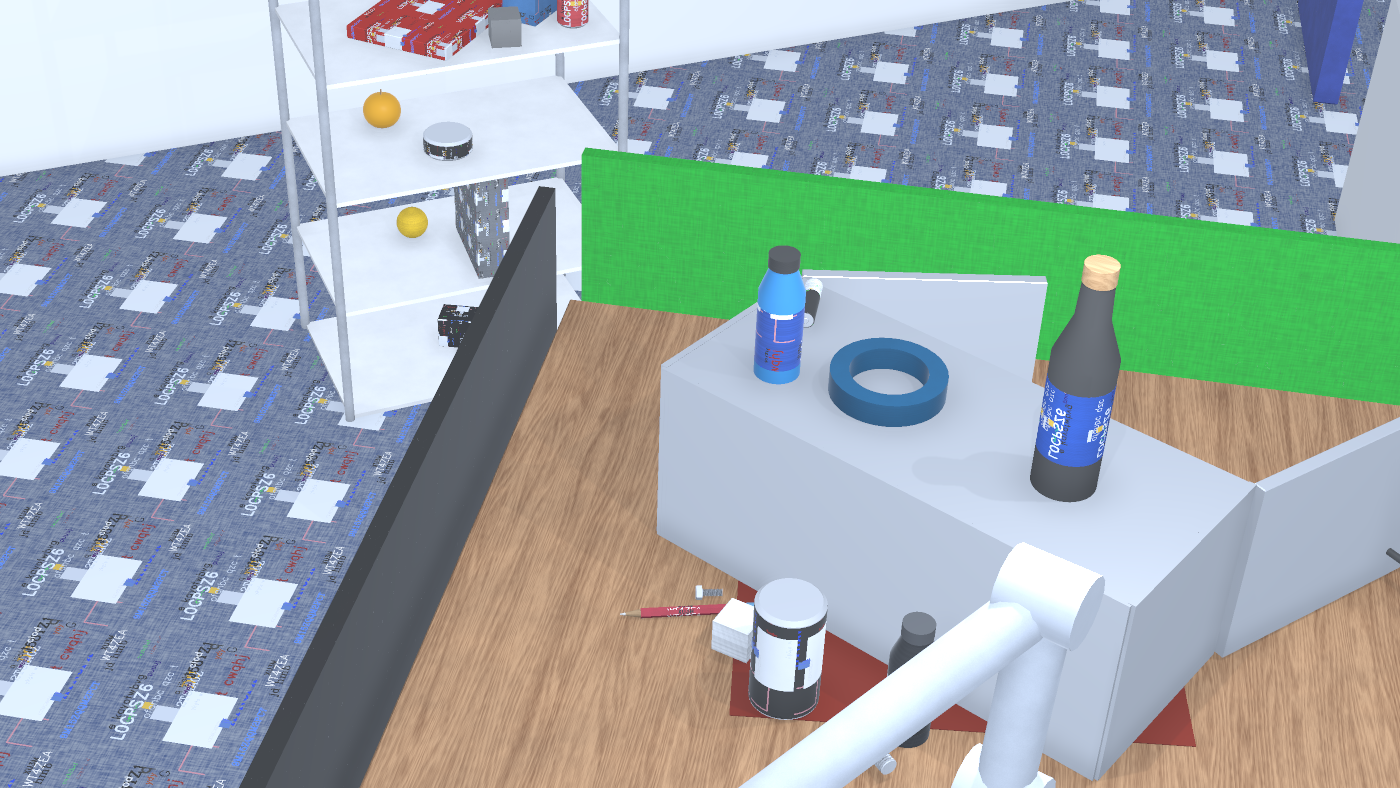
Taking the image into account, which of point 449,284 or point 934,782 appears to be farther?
point 449,284

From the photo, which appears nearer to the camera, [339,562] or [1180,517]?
[1180,517]

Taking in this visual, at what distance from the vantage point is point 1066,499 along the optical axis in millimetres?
1752

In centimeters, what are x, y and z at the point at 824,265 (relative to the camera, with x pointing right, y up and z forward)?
(15.2, 15.7, 240.9)

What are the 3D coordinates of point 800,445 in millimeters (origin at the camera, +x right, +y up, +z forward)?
(93, -48, 1820)

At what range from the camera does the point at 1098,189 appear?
427.2 cm

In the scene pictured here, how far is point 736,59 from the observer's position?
4724 millimetres

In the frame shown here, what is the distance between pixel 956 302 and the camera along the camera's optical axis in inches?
81.22

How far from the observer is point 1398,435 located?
1866 mm

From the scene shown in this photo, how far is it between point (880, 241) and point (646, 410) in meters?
0.387

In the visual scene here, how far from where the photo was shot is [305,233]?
358.7cm

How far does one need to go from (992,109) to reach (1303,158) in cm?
70.3

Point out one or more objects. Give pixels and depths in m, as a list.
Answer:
- pencil (677, 611): 1.917 m

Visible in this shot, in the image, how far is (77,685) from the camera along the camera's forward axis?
2.950m

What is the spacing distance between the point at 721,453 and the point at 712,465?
0.023 metres

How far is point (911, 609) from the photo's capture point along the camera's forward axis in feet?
5.973

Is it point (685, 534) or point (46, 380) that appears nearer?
point (685, 534)

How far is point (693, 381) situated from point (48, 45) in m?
2.631
